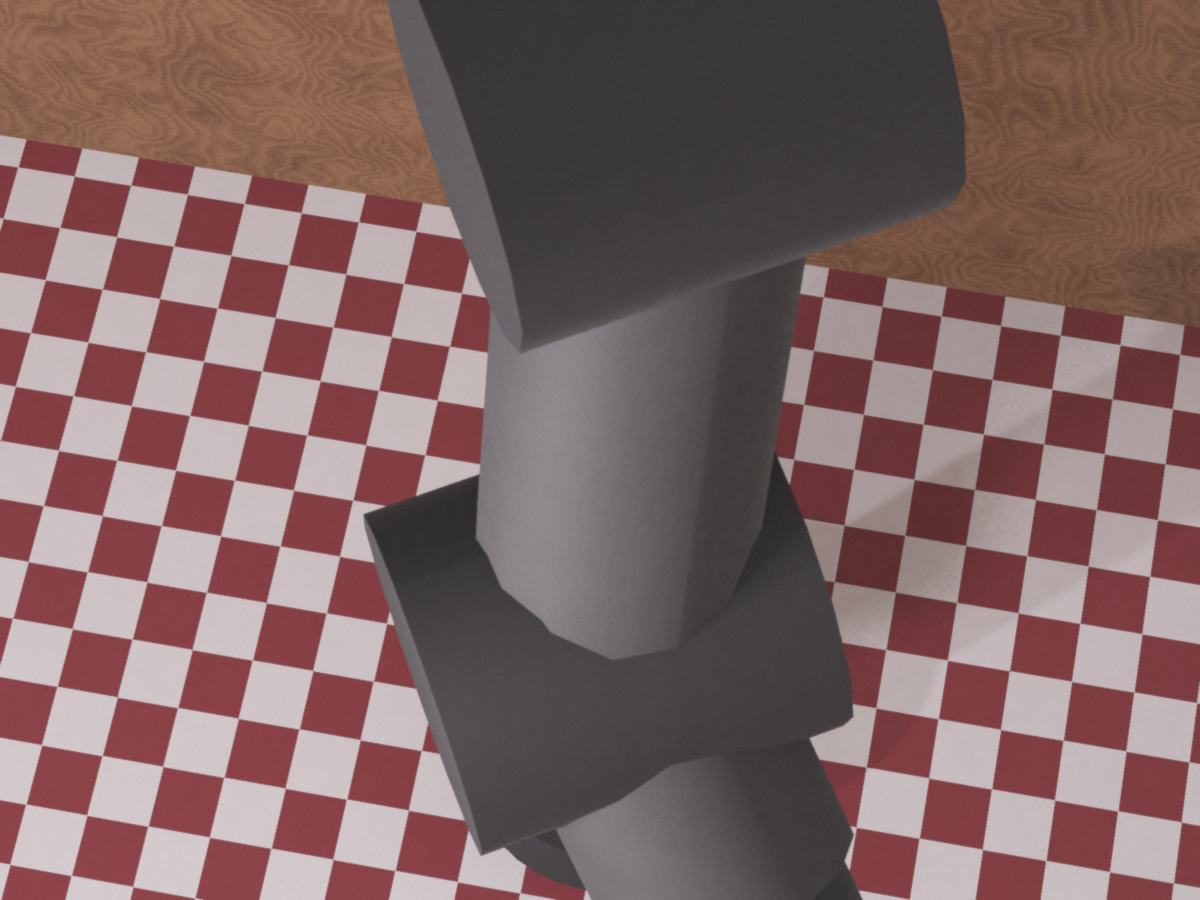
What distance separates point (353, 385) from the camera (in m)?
1.278

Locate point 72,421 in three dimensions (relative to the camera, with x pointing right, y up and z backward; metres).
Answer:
(-0.201, 0.011, -1.275)

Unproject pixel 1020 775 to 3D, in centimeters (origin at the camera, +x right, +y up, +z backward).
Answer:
(15.2, -11.8, -121.2)

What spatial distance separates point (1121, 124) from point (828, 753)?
9.91 inches

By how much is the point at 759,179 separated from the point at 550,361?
0.234 ft

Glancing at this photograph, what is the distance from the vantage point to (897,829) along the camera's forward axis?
47.46 inches

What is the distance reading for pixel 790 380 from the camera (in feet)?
4.181

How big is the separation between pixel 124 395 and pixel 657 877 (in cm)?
59.6

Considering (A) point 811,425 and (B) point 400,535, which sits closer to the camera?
(B) point 400,535

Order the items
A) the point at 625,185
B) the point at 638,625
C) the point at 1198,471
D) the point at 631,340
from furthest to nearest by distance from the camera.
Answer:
the point at 1198,471 > the point at 638,625 > the point at 631,340 > the point at 625,185

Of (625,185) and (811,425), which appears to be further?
(811,425)

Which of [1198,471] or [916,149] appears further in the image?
[1198,471]

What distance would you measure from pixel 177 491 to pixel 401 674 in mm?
113

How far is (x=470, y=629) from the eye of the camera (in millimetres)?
694

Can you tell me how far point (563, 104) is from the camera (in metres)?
0.576

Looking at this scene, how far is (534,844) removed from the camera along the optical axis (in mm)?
1172

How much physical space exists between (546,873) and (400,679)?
0.310ft

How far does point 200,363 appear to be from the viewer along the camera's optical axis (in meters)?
1.283

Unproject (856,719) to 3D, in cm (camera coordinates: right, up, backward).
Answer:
(9.4, -9.8, -122.2)

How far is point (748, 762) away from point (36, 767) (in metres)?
0.555

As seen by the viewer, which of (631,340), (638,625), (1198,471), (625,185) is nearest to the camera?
(625,185)

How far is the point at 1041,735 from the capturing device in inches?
47.94

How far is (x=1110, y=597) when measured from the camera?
123.8cm
